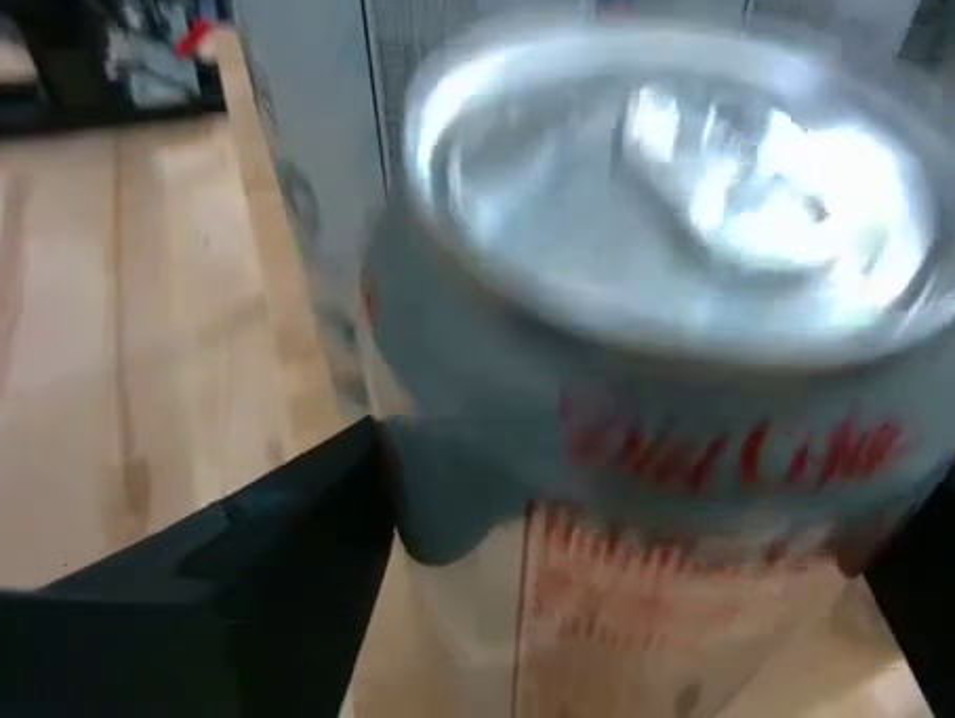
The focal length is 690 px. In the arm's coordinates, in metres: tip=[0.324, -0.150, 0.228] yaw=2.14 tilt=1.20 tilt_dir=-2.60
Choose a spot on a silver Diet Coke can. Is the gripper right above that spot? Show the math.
Silver Diet Coke can: pixel (688, 382)
Where the gripper would land: (632, 448)
Offset right in the picture ≈ -0.004 m
Offset up in the picture ≈ -0.030 m (measured in the arm's xy plane; from this camera angle, the point appears above the landing spot)
Picture right, in the arm's axes = (cos(yaw), sin(yaw)) = (cos(2.14), sin(2.14)) = (-0.539, 0.842)
Picture up, in the arm's axes = (-sin(yaw), cos(yaw)) = (-0.842, -0.539)
Move = offset right × picture right + offset up × picture up = -0.004 × (-0.539, 0.842) + (-0.030) × (-0.842, -0.539) = (0.027, 0.013) m
New position = tip + move = (0.324, -0.150) + (0.027, 0.013) = (0.351, -0.137) m
Distance to move = √(0.027² + 0.013²) = 0.030 m
Lined up (within 0.02 m)? 0.030 ≥ 0.02, so no
